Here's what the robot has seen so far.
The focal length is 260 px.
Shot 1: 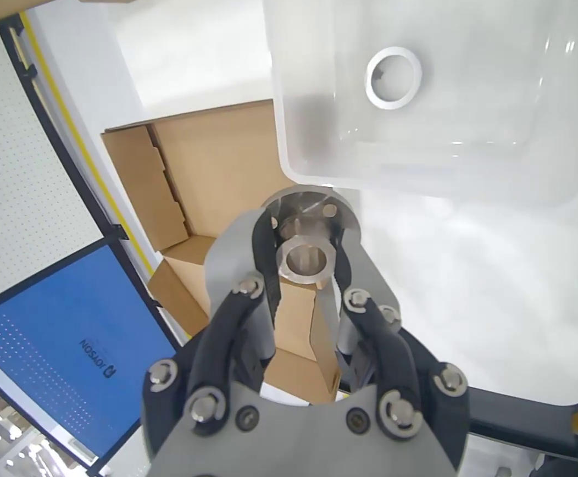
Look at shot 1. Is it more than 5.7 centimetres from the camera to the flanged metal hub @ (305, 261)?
yes

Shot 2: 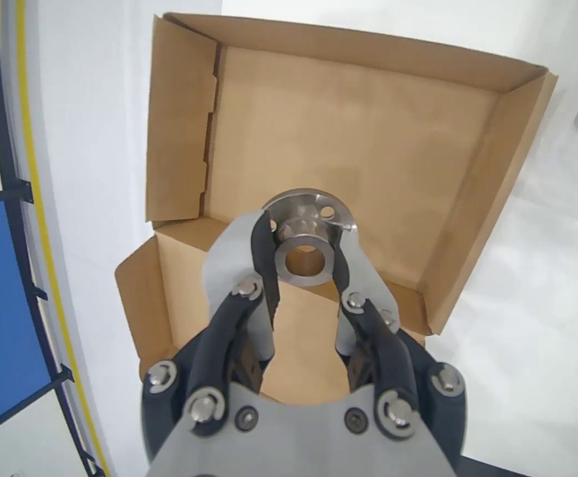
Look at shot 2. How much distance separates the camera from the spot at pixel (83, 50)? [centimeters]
94.8 centimetres

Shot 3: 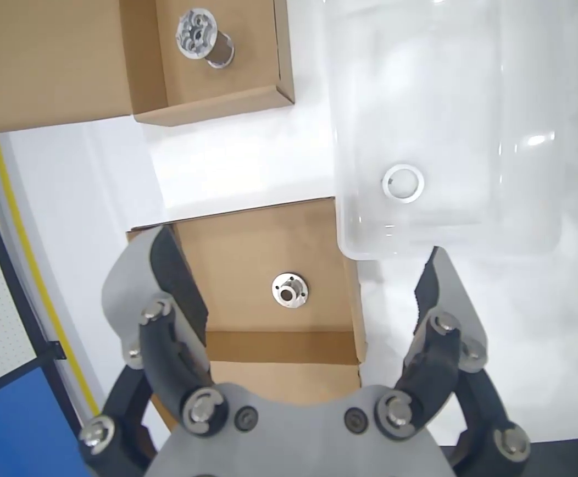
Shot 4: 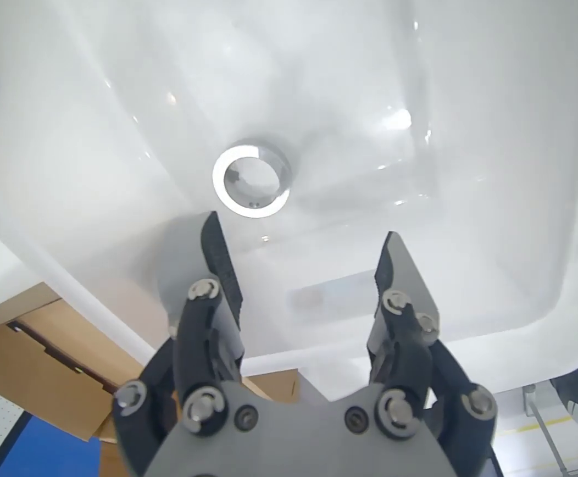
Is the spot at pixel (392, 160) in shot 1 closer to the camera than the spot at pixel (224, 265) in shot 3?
yes

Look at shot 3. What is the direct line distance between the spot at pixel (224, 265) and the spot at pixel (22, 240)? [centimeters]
146.8 centimetres

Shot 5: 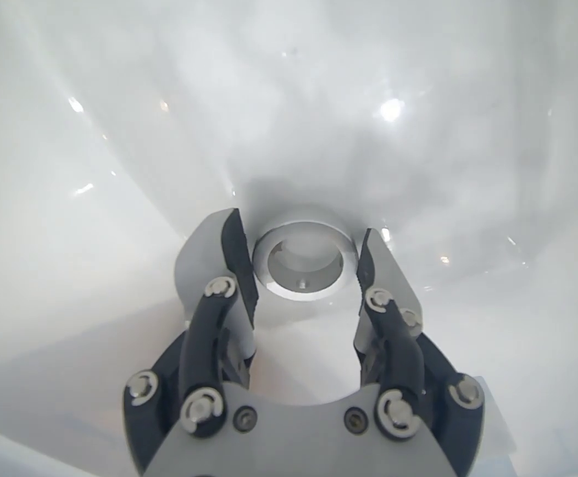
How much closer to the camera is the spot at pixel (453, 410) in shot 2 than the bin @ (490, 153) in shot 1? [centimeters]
15.7 centimetres

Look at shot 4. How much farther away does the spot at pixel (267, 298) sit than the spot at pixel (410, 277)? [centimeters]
14.0 centimetres

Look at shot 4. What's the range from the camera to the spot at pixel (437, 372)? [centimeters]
7.7 centimetres

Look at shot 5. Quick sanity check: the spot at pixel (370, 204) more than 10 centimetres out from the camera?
yes

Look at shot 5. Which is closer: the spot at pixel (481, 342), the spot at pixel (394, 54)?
the spot at pixel (394, 54)

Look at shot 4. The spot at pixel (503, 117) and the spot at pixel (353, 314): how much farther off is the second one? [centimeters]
10.3 centimetres

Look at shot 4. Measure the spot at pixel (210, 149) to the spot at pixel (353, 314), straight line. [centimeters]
19.3 centimetres

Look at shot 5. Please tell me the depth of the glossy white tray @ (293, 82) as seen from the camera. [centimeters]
9.4 centimetres

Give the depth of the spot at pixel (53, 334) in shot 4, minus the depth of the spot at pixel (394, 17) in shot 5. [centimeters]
22.5 centimetres

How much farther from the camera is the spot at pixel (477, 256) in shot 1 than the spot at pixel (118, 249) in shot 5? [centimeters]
13.1 centimetres

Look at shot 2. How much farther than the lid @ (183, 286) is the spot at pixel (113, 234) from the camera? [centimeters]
83.8 centimetres

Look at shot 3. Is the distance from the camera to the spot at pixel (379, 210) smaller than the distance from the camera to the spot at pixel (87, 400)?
yes

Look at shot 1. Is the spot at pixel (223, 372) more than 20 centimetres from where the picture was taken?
no

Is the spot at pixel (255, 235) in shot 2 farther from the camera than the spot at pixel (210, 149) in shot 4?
no

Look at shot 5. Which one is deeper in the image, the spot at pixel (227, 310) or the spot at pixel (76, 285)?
the spot at pixel (76, 285)

